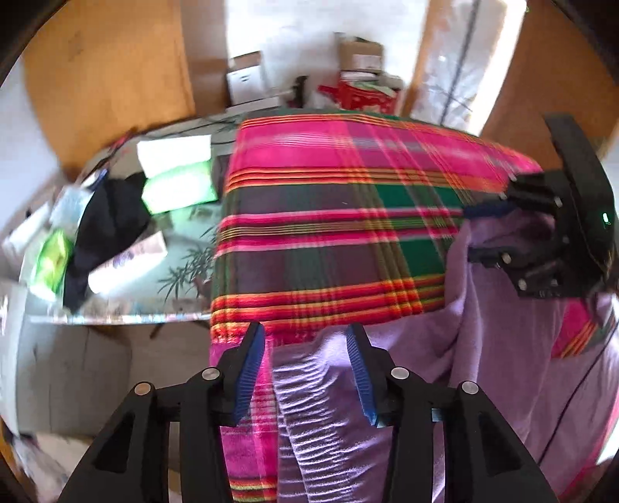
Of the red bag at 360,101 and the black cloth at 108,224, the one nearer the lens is the black cloth.
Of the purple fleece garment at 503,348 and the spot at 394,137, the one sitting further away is the spot at 394,137.
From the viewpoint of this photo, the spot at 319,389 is 4.9 in away.
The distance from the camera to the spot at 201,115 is 26.3 in.
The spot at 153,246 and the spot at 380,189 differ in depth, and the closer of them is the spot at 380,189.
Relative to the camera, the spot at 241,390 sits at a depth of 2.9 in.
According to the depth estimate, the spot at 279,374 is 5.0 in from the camera.
